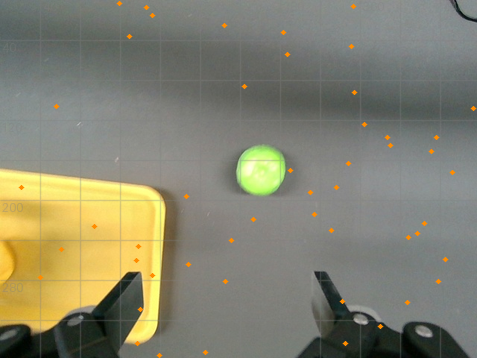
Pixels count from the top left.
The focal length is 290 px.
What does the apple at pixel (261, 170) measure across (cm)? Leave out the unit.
7.0

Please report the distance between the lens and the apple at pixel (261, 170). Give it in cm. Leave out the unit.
38.9

